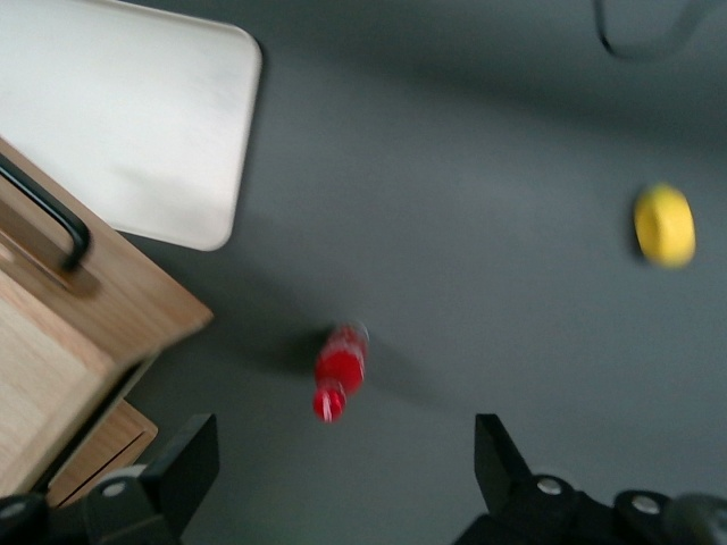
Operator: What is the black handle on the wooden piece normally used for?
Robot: Pulling it open
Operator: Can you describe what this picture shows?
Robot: A gray surface holds a small red bottle, a yellow object, a white tray and a wooden box with a black handle, with black gripper parts at the bottom edge.
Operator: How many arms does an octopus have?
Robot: An octopus has eight arms.
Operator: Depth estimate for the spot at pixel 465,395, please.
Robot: 0.57 m.
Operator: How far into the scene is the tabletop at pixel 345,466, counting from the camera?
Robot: 0.60 m.
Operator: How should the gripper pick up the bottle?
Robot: Grip it gently around the middle of its body so it doesn't get crushed or slip.
